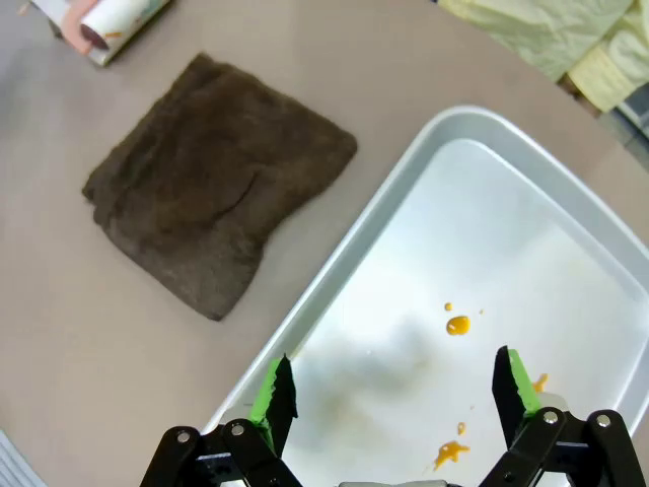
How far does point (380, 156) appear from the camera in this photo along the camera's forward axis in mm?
262

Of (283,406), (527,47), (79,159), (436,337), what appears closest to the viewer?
(283,406)

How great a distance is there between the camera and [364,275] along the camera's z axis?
0.247 metres

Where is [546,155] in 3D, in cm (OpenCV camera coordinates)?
(17.2, -7.5, 23.8)

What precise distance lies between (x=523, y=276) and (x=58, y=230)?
1.229 feet

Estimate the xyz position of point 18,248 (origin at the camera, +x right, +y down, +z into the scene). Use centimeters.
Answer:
(-27.5, -0.6, 25.9)

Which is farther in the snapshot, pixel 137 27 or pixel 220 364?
pixel 137 27

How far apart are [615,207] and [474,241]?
0.510ft

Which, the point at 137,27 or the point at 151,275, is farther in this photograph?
the point at 137,27

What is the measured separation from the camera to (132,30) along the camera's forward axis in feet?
0.903

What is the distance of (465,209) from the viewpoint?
25.4cm

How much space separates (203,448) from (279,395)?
0.109 ft

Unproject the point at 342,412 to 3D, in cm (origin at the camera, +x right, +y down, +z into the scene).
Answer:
(1.6, 10.5, 23.3)

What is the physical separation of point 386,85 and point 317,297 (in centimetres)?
17.7

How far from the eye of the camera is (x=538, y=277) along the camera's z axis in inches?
9.60

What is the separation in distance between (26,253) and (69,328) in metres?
0.087

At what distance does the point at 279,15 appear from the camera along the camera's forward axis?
0.289m

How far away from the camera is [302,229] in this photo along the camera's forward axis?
254 millimetres

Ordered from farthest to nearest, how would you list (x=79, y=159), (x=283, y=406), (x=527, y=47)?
(x=527, y=47) > (x=79, y=159) > (x=283, y=406)

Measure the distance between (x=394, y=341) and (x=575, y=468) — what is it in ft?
0.551

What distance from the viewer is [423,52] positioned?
0.279m

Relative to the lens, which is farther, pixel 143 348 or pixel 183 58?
pixel 183 58

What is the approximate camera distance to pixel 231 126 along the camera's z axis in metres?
0.261
